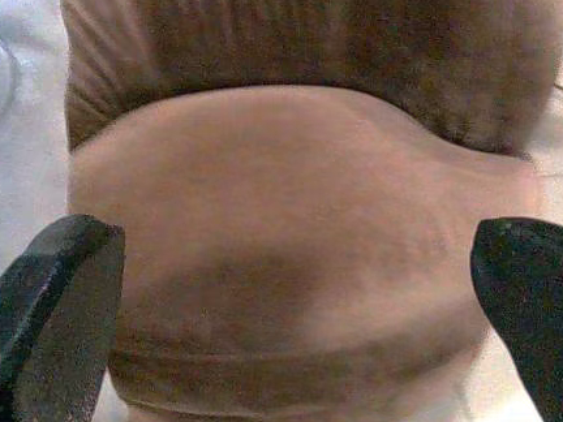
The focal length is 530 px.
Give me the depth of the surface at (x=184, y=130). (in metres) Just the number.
0.783

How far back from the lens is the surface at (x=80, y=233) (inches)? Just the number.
3.3

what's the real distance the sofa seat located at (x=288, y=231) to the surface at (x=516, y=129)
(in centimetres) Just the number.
33.2

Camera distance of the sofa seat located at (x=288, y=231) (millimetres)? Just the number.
597

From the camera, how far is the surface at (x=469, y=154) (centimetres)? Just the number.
70.9

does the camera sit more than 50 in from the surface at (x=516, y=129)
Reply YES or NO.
NO.

